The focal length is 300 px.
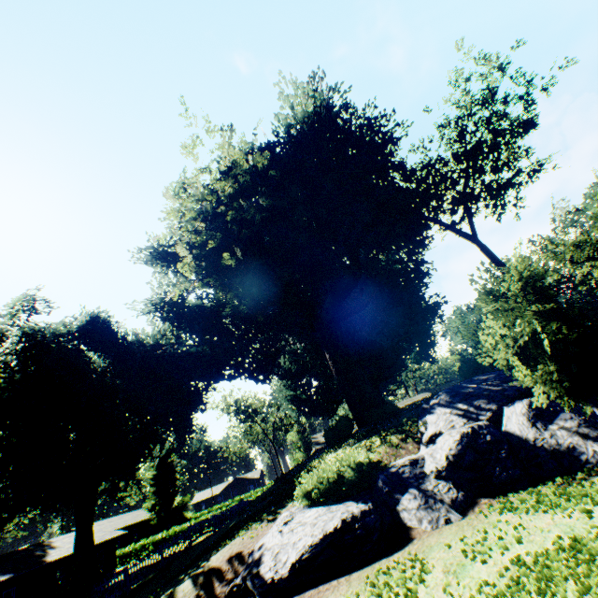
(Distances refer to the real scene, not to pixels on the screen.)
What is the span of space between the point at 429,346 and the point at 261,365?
2568 cm

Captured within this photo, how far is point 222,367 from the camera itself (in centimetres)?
2670

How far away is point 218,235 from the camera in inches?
989

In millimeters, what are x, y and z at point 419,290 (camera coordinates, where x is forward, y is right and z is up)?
(39156, 15724, 1162)

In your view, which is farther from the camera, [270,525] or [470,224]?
[470,224]

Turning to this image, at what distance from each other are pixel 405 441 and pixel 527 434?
157 inches

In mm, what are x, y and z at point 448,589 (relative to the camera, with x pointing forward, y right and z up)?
(4703, 2344, -4564)

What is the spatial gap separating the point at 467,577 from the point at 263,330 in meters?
20.9

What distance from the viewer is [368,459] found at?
959cm

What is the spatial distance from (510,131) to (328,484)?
21.5m

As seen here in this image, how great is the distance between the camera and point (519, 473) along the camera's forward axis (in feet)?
26.0

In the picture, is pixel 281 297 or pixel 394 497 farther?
pixel 281 297

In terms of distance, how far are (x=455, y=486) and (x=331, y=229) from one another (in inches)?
844

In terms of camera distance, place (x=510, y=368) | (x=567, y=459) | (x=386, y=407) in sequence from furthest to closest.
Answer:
(x=386, y=407) > (x=510, y=368) > (x=567, y=459)

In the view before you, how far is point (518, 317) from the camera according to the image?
21.2 feet

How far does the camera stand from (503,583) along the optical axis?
174 inches

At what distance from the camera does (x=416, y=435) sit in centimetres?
1134

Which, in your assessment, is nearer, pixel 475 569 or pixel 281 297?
pixel 475 569

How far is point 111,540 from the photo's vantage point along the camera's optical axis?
37750 mm

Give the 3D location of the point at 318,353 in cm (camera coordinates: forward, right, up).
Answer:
(3728, 239, -682)

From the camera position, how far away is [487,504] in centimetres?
770

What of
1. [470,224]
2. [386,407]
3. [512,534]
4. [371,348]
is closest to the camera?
[512,534]

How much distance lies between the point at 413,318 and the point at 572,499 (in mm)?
33687
